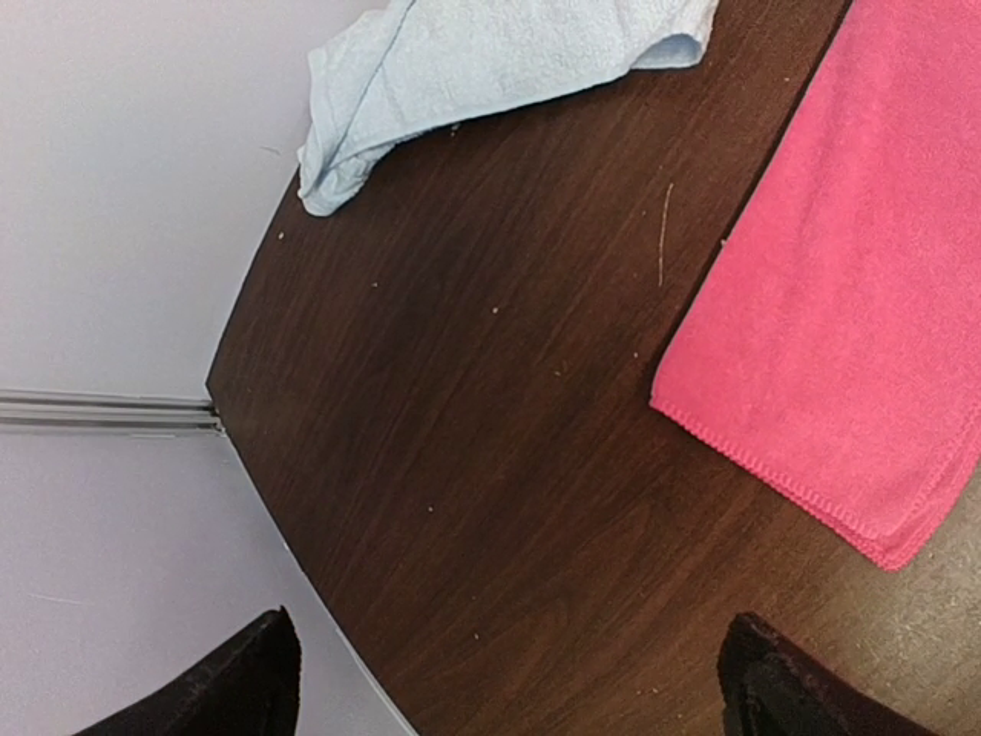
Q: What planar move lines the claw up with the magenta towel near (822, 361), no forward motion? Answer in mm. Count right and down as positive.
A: [135, -16]
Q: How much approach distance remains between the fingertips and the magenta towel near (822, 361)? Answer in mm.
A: 119
